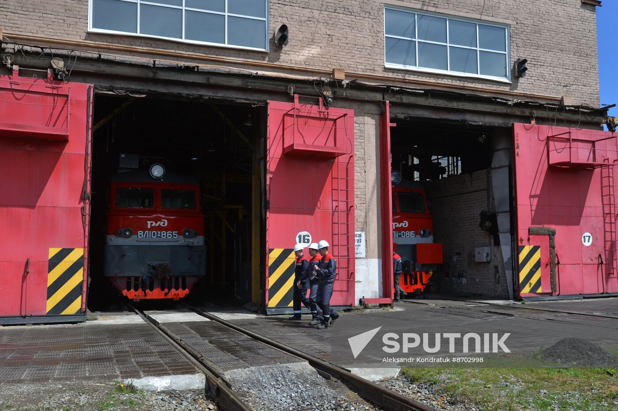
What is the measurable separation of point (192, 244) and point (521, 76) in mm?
10099

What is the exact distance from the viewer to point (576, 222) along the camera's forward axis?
49.0ft

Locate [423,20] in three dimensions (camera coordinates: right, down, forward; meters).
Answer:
(3.07, -4.94, 14.58)

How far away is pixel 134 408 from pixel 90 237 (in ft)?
40.0

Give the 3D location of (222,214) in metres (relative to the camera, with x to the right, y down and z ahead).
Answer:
(-3.06, 0.32, 19.41)

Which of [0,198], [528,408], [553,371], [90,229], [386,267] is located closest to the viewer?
[528,408]

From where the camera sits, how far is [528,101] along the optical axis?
1491 centimetres

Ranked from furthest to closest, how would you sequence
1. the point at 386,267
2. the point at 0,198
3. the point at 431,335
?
the point at 386,267
the point at 0,198
the point at 431,335

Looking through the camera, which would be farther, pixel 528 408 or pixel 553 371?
pixel 553 371

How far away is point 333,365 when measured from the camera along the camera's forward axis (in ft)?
21.1

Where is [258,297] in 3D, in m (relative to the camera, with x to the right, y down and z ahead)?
(-1.22, 2.24, 13.31)

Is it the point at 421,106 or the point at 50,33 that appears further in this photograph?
the point at 421,106

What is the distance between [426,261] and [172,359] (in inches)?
413

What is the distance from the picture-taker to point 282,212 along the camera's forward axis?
12.3 meters

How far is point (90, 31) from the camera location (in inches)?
450

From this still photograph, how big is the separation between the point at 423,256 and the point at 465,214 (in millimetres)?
2070

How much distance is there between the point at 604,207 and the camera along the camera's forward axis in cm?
1528

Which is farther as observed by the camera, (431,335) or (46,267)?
(46,267)

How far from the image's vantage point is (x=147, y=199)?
14.2m

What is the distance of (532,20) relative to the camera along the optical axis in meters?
15.5

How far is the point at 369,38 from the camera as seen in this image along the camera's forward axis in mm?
13680

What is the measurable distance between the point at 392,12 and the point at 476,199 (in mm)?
6054

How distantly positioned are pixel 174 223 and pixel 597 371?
1055 centimetres
